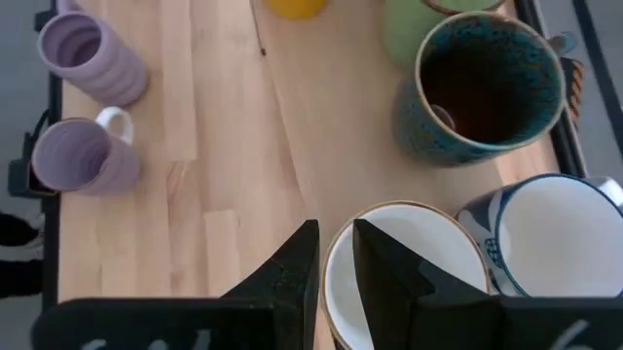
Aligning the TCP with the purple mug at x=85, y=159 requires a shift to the left.
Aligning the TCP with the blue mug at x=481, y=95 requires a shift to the right.
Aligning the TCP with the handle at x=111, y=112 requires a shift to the left.
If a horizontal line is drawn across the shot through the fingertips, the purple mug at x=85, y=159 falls above it.
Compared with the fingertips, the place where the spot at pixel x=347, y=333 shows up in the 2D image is lower.
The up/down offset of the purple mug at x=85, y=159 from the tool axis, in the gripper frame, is 0.067 meters down.
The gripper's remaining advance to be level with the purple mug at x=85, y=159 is 0.297 meters.
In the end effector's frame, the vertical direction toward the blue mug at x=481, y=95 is up.
